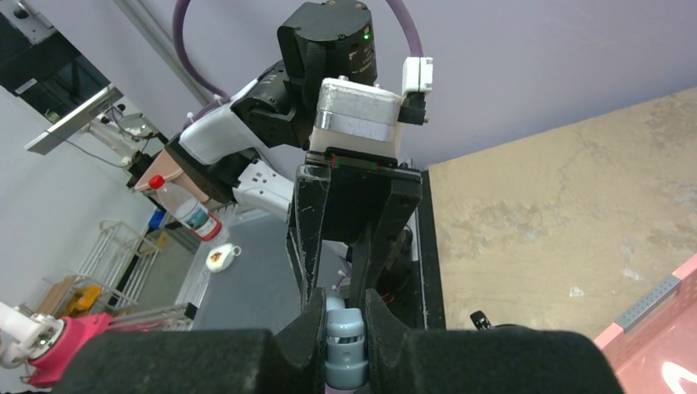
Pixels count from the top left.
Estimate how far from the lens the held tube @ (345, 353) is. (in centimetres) 10.7 cm, roughly.
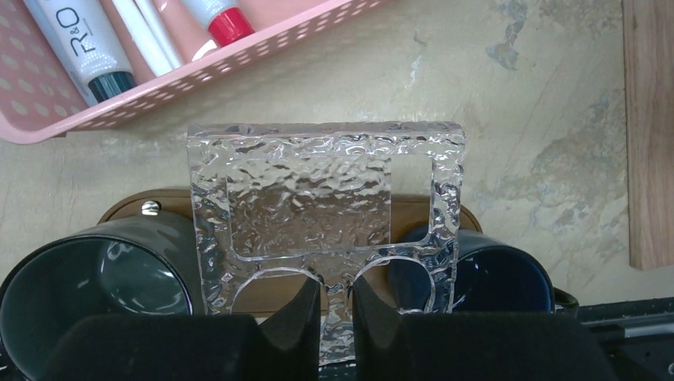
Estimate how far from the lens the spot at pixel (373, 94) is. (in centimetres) 28.7 cm, roughly.
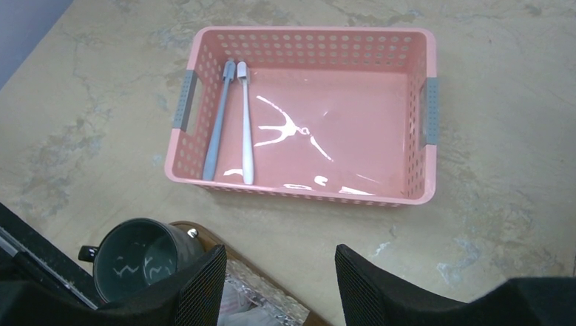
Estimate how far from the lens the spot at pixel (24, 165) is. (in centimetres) 49.9 cm, roughly.
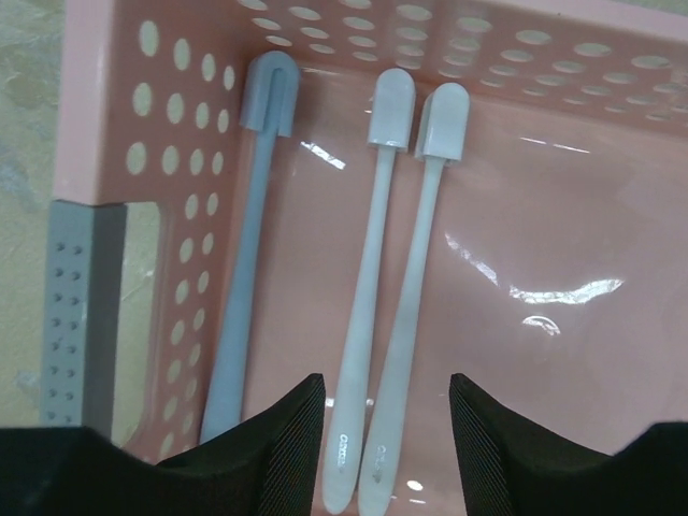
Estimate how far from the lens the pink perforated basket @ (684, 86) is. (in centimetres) 11.8 cm, roughly.
